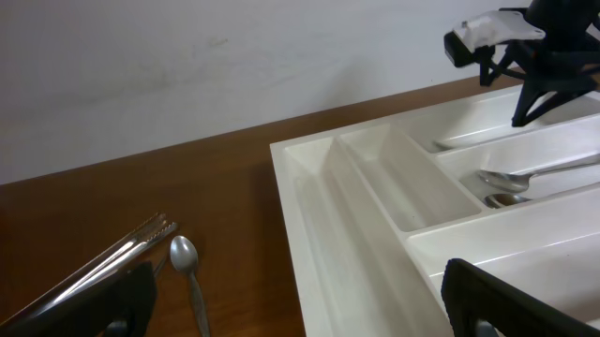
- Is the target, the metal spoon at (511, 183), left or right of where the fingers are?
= right
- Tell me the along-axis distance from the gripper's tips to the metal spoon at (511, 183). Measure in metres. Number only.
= 0.233
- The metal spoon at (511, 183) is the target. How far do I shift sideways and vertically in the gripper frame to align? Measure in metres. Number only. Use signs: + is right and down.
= [0.241, 0.094]
